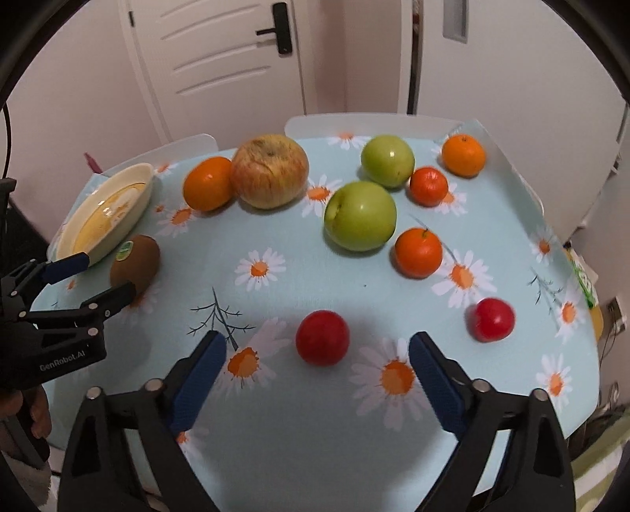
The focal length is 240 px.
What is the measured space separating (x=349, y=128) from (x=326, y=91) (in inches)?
34.58

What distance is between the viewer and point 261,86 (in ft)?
2.818

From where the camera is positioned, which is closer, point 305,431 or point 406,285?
point 305,431

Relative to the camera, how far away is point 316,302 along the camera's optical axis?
164mm

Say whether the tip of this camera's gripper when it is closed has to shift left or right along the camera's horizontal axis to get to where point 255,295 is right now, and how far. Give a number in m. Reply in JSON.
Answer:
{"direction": "left", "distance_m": 0.045}

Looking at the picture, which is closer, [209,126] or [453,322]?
[453,322]

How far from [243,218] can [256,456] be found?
19.7cm

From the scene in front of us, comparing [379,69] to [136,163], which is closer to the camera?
[136,163]

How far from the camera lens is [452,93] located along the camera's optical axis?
0.277 meters

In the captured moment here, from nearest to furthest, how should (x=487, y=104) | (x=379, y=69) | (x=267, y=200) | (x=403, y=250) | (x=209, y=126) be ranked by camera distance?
(x=403, y=250) < (x=267, y=200) < (x=487, y=104) < (x=379, y=69) < (x=209, y=126)

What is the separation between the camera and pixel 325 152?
278 mm

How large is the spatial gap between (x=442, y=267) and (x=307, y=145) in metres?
0.229

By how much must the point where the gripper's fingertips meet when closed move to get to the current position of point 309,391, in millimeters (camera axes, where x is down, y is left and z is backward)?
(36, 5, -1)

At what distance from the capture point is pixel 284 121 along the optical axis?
40.53 inches

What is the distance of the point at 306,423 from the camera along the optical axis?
11.9cm

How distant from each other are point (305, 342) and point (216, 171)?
0.172 metres

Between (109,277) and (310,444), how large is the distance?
25.8 cm

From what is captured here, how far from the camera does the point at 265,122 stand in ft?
3.373

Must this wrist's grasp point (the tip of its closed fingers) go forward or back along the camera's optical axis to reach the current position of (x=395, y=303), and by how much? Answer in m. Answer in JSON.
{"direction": "forward", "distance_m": 0.030}

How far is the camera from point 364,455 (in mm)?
105

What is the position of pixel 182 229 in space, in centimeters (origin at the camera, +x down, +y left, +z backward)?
(-4.1, 13.9, -22.2)

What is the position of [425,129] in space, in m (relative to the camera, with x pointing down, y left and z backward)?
(-0.198, -0.156, -0.278)

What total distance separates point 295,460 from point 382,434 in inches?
2.07

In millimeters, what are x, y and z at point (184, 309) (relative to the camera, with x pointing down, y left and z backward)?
(32, 103, -168)

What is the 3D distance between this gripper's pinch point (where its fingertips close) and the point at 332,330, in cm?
0.9

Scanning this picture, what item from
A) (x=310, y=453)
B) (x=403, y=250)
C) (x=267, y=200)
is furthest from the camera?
(x=267, y=200)

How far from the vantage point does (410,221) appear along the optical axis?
202 mm
